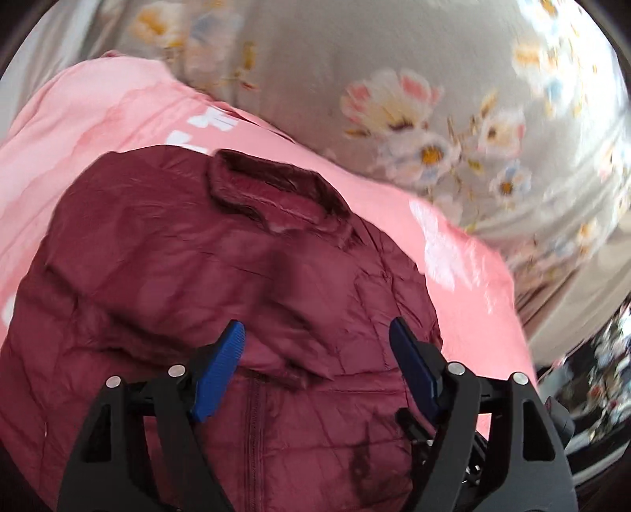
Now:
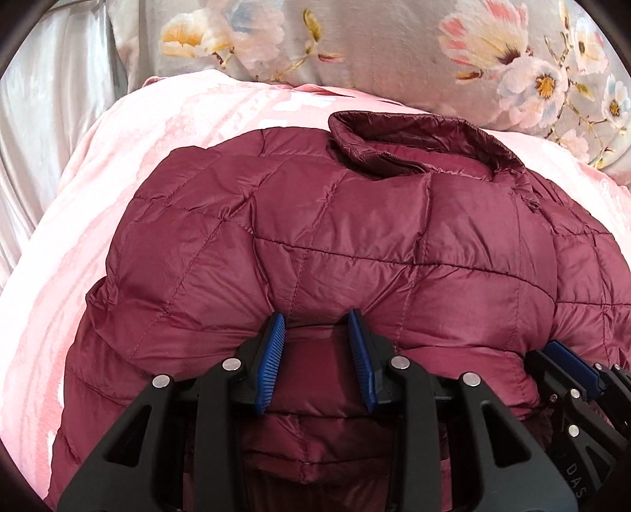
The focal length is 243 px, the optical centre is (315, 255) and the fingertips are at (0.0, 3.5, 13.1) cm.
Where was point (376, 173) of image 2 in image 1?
[227, 203]
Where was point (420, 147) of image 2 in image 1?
[275, 185]
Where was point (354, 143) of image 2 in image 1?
[218, 180]
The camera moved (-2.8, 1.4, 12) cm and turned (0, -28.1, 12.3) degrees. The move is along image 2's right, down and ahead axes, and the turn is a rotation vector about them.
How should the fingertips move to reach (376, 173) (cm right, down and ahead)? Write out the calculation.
Match in image 1: (227, 203)
Lens distortion: too large to triangulate
Depth by eye ~ 19.3 cm
Right of the camera ~ 5.2 cm
Down from the camera ~ -7.0 cm
From the fingertips = (right, down, depth) - fingertips = (5.2, -7.0, 19.3) - (0.0, 3.5, 13.1) = (5.2, -10.5, 6.2) cm
Between the fingers? no
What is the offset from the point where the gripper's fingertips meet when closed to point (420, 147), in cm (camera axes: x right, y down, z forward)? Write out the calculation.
Match in image 1: (275, 185)
Lens distortion: too large to triangulate
Depth by eye ~ 25.2 cm
Right of the camera ~ 12.6 cm
Down from the camera ~ -13.1 cm
From the fingertips = (right, down, depth) - fingertips = (12.6, -13.1, 25.2) - (0.0, 3.5, 13.1) = (12.6, -16.6, 12.1) cm
Between the fingers? no
